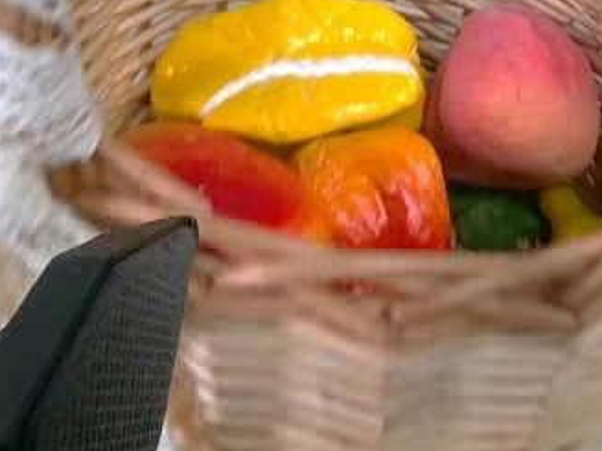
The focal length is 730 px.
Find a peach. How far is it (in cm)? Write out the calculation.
Location: (512, 115)
Endpoints: (503, 187), (527, 10)
Size in the image = √((527 - 503)² + (187 - 10)²) = 179 px
True size ≈ 6.0 cm
Distance = focal length × true size / size in the image = 730 × 6.0 / 179 = 24.5 cm
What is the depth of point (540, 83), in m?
0.230
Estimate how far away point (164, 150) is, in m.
0.201
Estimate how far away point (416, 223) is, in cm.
21.2
